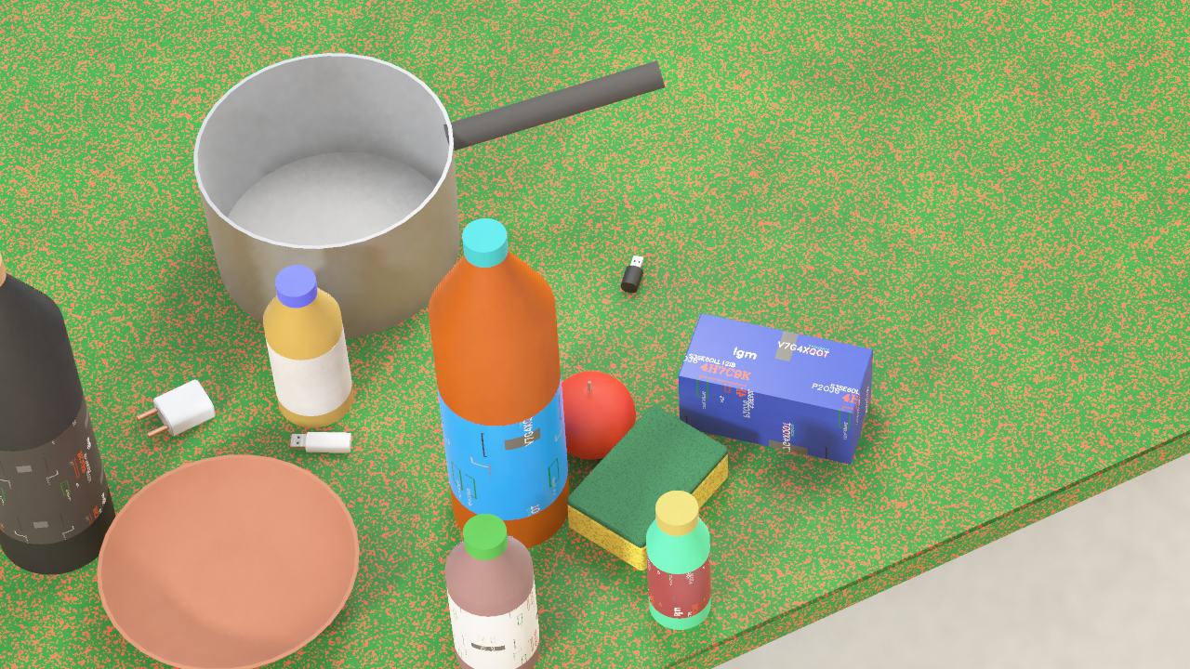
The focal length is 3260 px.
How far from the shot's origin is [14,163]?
104.69 inches

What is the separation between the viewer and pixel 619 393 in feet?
7.945

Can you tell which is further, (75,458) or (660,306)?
(660,306)

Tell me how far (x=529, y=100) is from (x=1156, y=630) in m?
1.243

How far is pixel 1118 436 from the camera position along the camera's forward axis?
2448 millimetres

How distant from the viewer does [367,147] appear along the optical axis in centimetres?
264.0

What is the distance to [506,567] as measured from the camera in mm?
2248

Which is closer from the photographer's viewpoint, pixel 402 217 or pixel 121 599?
pixel 121 599

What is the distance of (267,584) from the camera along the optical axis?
7.838ft

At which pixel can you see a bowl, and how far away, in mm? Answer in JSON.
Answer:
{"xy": [228, 563], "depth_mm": 2402}

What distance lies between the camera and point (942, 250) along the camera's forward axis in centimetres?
256.6

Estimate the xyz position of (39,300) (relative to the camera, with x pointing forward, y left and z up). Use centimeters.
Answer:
(223.8, 38.1, 2.3)

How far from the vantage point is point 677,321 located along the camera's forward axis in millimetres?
2531

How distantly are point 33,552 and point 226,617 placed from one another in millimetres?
151

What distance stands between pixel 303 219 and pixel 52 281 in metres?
0.204

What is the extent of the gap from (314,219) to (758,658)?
1.029m

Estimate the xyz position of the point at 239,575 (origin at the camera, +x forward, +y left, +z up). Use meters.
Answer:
(2.395, 0.261, -0.177)

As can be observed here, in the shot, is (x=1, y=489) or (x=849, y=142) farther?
(x=849, y=142)

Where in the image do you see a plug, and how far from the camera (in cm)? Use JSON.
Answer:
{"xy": [632, 275], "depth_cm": 254.5}
